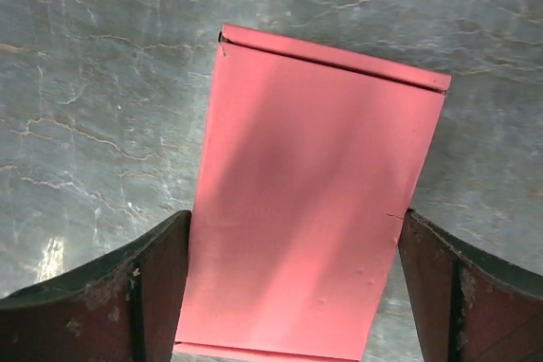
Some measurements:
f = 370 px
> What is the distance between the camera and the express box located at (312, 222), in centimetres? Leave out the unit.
13.5
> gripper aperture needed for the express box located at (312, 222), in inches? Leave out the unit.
3.0
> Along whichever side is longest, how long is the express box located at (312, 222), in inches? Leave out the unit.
4.9
